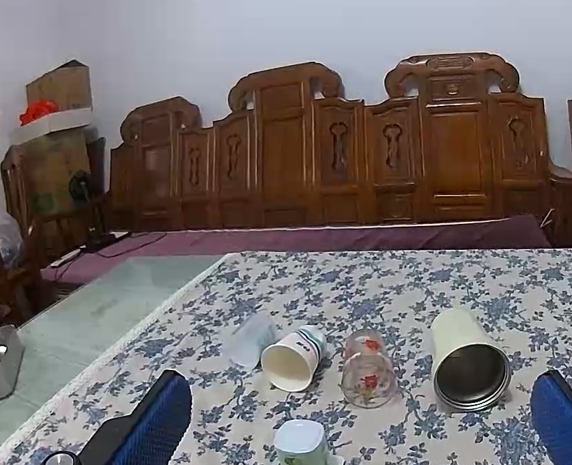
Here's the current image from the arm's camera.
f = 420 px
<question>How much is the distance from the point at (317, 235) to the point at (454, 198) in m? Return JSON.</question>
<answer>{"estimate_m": 0.53}</answer>
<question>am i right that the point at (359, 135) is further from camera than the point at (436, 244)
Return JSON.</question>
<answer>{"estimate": true}</answer>
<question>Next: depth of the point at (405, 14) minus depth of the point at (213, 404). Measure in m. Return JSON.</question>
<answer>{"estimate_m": 0.96}</answer>
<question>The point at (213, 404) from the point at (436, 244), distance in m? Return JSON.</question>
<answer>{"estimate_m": 0.96}</answer>
